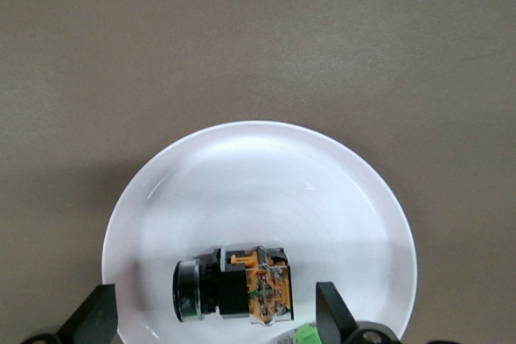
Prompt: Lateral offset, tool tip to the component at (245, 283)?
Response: 1.5 centimetres right, roughly.

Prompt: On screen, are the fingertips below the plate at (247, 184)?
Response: Yes.

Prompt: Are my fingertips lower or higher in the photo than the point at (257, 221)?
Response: In the photo, the fingertips appear lower than the point at (257, 221).

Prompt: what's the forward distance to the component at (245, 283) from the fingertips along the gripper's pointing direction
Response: About 2.2 centimetres along the axis.

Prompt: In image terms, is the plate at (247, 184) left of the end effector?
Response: No.

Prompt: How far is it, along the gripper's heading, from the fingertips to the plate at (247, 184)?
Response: 4.7 centimetres.

